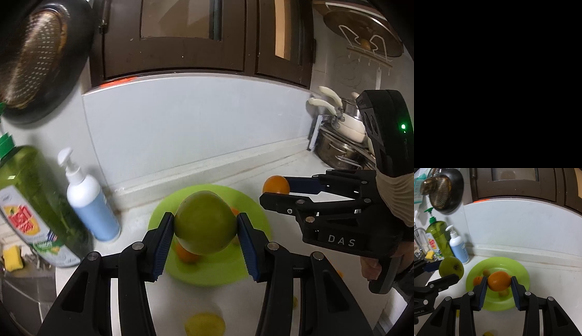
What is the distance between the camera and the large green apple at (205, 222)? Answer: About 9.6 centimetres from the camera.
What is the distance between the camera and the orange at (276, 183)? Answer: About 15.5 centimetres from the camera.
What is the distance between the camera and the white-and-blue pump bottle at (89, 204)? Answer: About 18.1 centimetres from the camera.
What is the distance between the camera and the lime-green plate at (256, 215)? Answer: About 29.4 centimetres from the camera.
What is the distance between the camera and point (83, 217)? Answer: About 18.4 centimetres from the camera.
